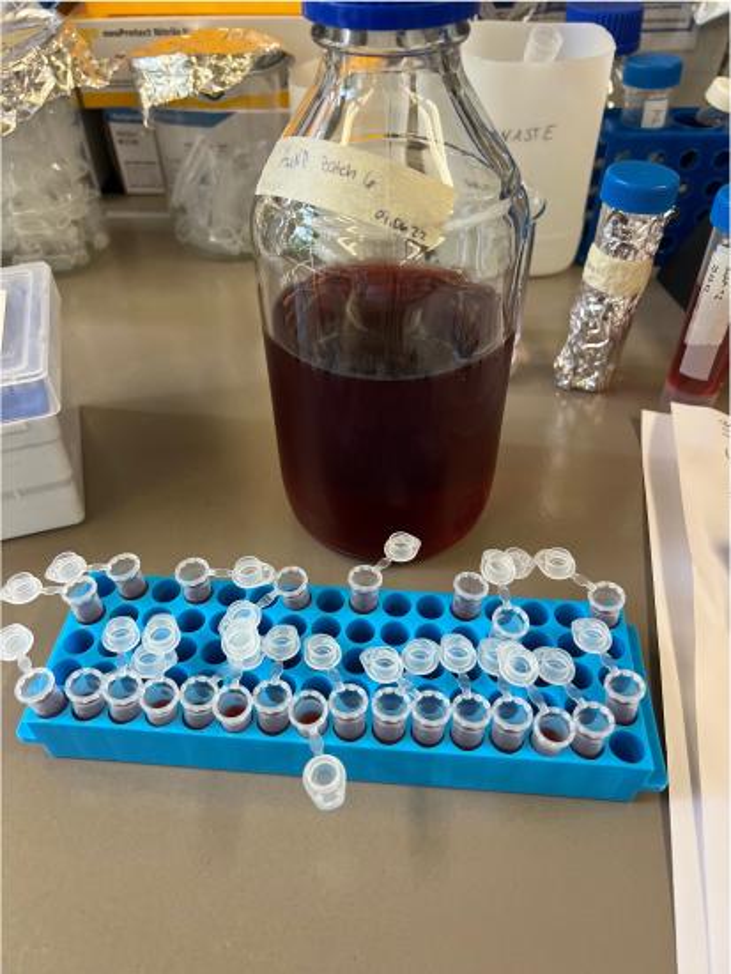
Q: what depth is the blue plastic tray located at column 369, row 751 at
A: About 36.6 centimeters from the camera.
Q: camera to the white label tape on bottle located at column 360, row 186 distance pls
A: Roughly 36.2 centimeters.
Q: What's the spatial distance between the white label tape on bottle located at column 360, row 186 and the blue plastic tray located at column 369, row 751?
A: Estimated: 19.3 centimeters.
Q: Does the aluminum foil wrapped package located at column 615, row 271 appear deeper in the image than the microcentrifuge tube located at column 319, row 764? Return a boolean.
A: True
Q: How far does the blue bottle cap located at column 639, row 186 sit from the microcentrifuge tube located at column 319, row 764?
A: 27.6 centimeters
